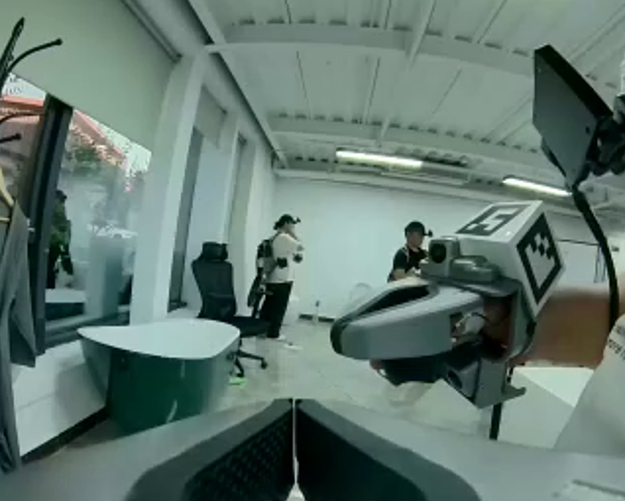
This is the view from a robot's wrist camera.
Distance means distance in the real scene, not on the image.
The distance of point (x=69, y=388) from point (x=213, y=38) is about 2.5 meters.
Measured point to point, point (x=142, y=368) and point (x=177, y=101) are 1.8 meters apart.
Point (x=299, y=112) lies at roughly 3.4 meters from the camera.
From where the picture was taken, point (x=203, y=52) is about 2.0 meters away.
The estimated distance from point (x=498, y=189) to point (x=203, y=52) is 4.6 meters.
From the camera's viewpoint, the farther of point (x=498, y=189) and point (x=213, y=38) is point (x=498, y=189).
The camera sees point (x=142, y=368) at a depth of 1.1 meters.
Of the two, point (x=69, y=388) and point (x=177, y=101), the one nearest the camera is point (x=69, y=388).
